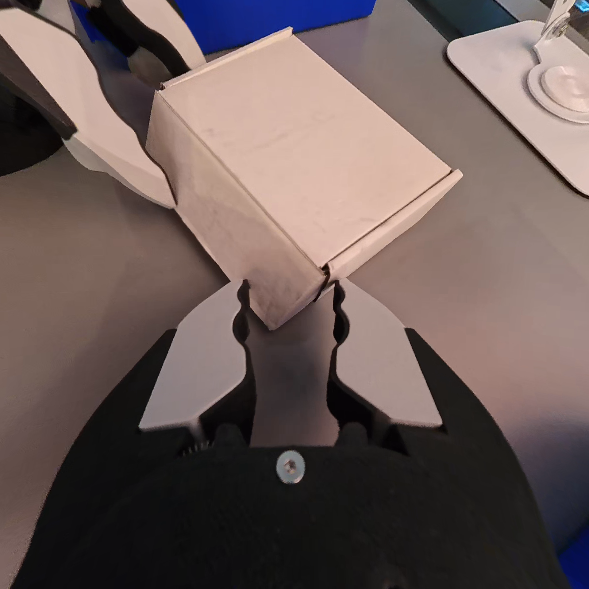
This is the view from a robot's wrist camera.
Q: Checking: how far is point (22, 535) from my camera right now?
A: 12.0 centimeters
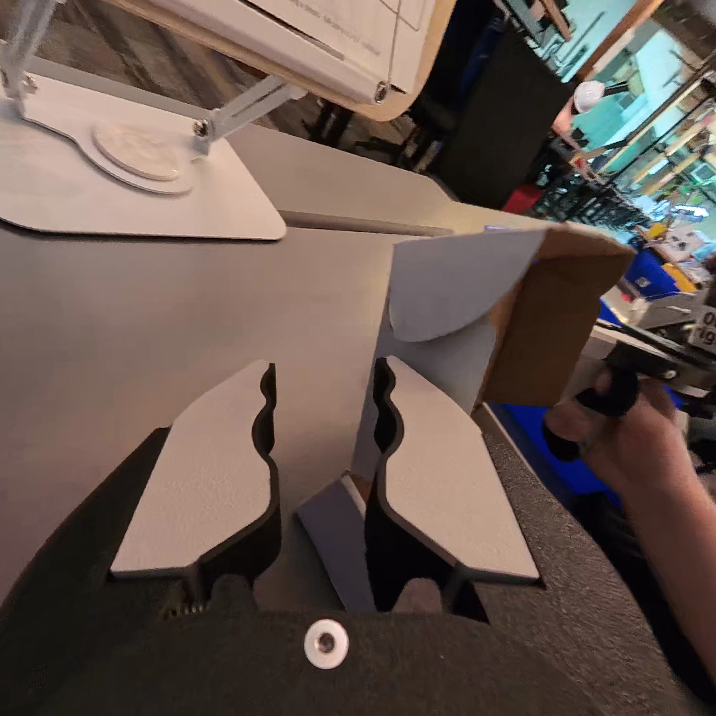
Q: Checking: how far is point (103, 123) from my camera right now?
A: 28.2 centimeters
